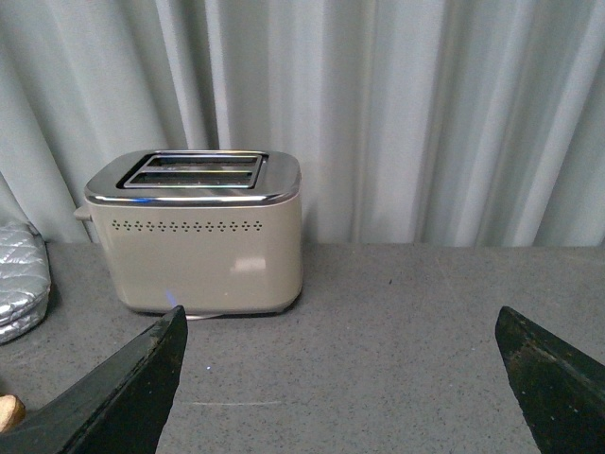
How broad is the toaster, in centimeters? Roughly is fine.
24cm.
